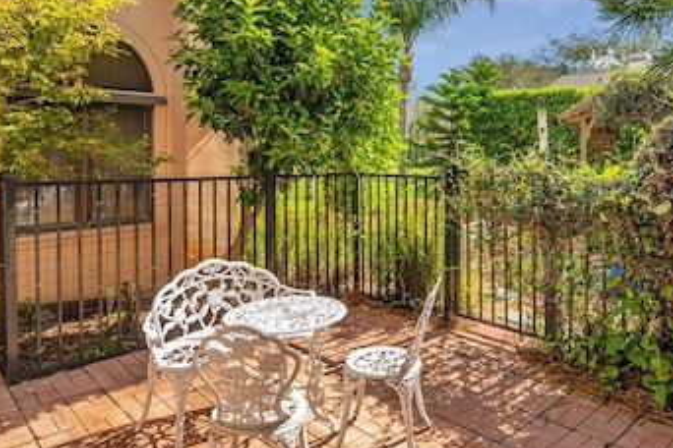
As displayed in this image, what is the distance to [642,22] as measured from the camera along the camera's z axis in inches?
112

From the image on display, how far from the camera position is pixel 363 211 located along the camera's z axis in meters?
6.01

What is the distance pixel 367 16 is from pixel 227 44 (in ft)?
4.58

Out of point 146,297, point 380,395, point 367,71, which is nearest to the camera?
point 380,395

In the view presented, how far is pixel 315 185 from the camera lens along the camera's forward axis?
5853 mm

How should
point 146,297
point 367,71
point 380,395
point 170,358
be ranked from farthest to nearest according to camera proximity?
point 146,297 > point 367,71 > point 380,395 > point 170,358

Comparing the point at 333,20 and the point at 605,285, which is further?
the point at 333,20

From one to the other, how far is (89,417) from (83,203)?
10.1ft

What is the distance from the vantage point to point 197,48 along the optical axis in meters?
5.15

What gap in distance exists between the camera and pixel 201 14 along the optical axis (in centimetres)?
474

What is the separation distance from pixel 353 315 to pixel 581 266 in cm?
242

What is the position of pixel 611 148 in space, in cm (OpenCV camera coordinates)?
(525, -146, 982)

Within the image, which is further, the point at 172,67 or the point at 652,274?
the point at 172,67

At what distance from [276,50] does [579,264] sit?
3.11m

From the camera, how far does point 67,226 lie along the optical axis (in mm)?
6168

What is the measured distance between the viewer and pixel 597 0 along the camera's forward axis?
3.02 metres

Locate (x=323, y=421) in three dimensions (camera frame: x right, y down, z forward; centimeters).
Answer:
(-5, 113, 339)

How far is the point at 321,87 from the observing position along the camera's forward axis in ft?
15.6

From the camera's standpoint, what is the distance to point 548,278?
4.16 meters

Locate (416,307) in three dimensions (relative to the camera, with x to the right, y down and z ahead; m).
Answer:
(0.83, 0.81, 5.61)

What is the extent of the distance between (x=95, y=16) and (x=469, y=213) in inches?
144

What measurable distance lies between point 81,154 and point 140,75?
4.33ft

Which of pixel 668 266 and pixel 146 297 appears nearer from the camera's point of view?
pixel 668 266
